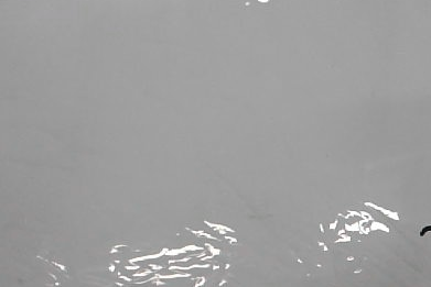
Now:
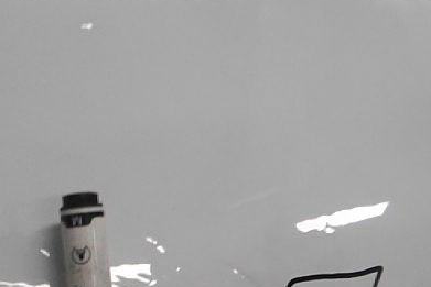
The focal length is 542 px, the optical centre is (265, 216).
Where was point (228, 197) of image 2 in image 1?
[374, 149]
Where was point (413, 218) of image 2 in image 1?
out of view
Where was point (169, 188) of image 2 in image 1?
[326, 138]
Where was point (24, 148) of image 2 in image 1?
[219, 98]
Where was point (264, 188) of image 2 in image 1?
[403, 143]
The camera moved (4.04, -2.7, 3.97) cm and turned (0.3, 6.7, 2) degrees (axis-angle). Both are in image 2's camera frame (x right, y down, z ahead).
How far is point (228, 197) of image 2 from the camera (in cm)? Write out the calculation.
Same point in image 1: (374, 149)
Lens distortion: small
With the camera's turn undone = (374, 149) rotated by (-0.3, -6.7, -2) degrees = (307, 150)
Shift in x = 307 - 228 = 79 px
Pixels from centre = 307 - 265 = 42 px
Depth = (focal length · move right - pixels from centre · move ahead) / shift = (542 · 4.04 - 42 · 3.97) / 79 = (2189.68 - 166.74) / 79 = 2022.94 / 79 = 25.6 cm
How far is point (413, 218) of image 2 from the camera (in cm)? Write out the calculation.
Same point in image 1: out of view, so can't triangulate
Estimated depth ≈ 32.3 cm
